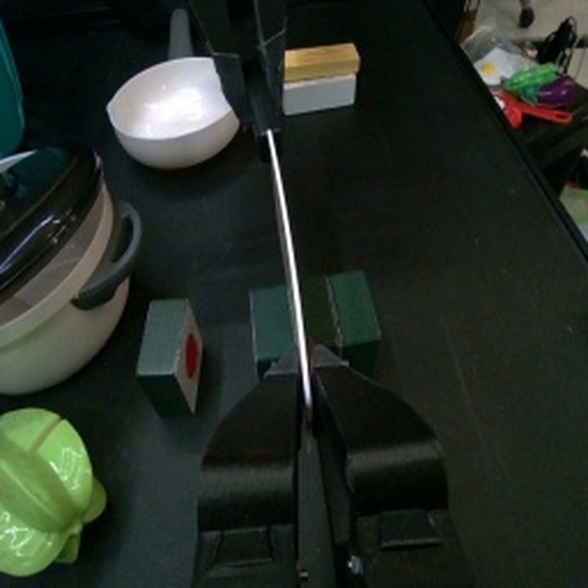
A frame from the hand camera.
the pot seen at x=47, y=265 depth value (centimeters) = 17.7
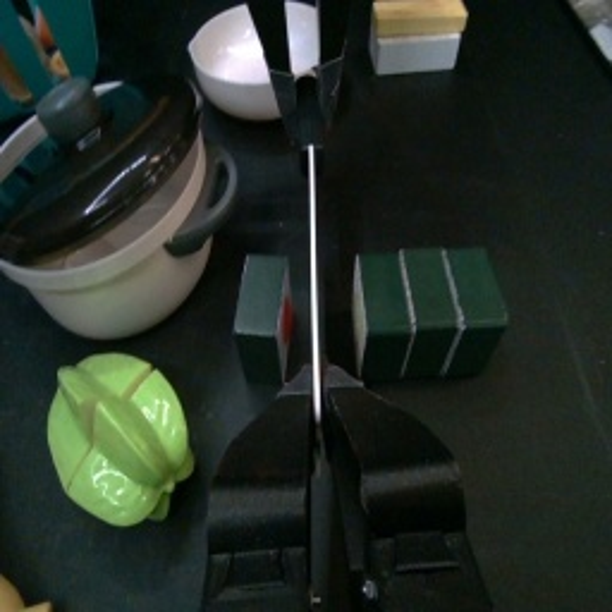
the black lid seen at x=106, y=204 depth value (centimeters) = 16.2
